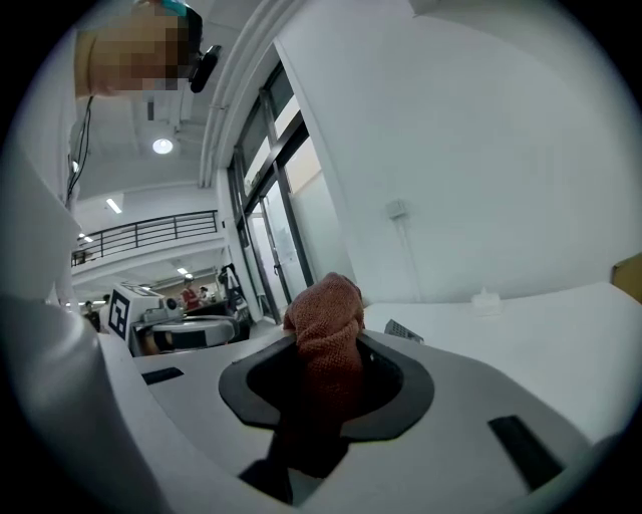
From the lens, point x=291, y=187 is about one hundred ninety-three centimetres away.
The distance from the camera to point x=199, y=152 is three hundred twenty-three centimetres.
The distance between the lens and point x=248, y=139 is two hundred ninety-six centimetres.
Point x=411, y=165 has a depth from the camera of sixty centimetres.
The camera sees point x=255, y=259 at a depth of three hundred sixteen centimetres.
The camera depth at point x=248, y=258 is three hundred seventy-two centimetres.
Point x=222, y=219 appears at a camera distance of three hundred seventy centimetres.
From point x=222, y=219 to point x=248, y=139 it is two hundred twenty-two centimetres.
